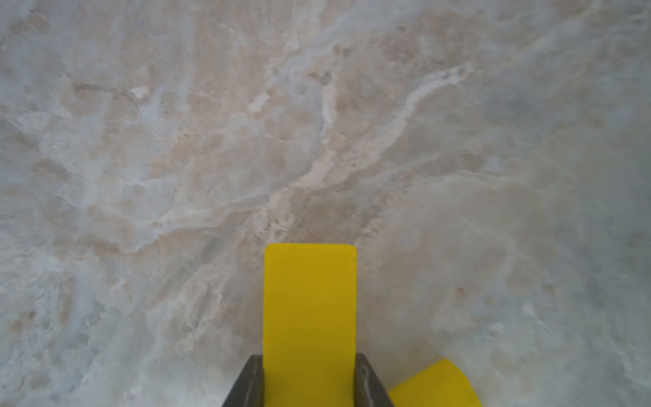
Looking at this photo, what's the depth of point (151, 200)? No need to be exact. 110 mm
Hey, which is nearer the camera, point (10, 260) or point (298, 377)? point (298, 377)
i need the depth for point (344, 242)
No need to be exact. 115 mm
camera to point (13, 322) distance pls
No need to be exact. 100 mm
